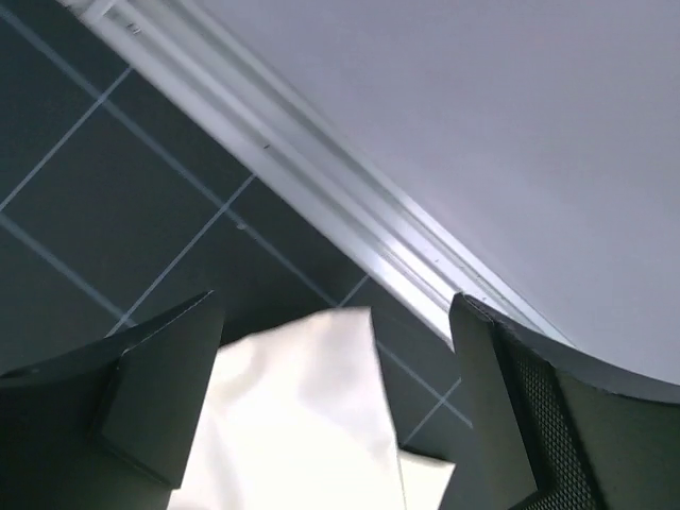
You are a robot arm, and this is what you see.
point (113, 274) distance from lens (centimeters) = 28.8
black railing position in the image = no black railing visible
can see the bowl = false
point (240, 151) observed depth (centimeters) = 29.6
camera range to the aluminium frame rail at (320, 191) (centimeters) = 30.5
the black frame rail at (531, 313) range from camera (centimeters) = not in view
